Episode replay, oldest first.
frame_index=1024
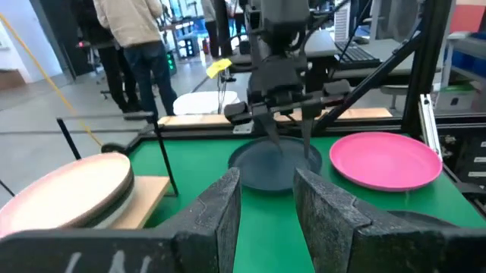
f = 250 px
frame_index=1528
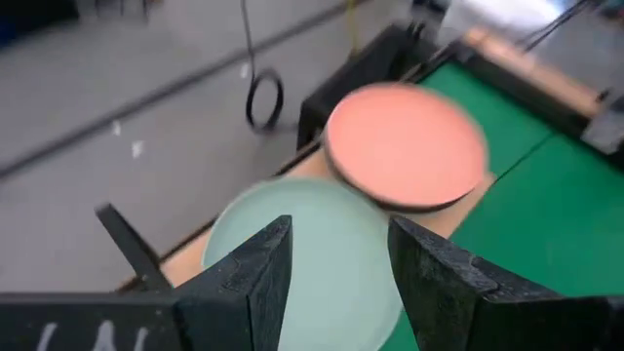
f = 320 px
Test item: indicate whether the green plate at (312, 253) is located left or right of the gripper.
Left

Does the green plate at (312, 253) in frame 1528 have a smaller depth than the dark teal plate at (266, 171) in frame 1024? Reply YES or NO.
YES

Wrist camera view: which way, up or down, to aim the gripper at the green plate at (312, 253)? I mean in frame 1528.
Down

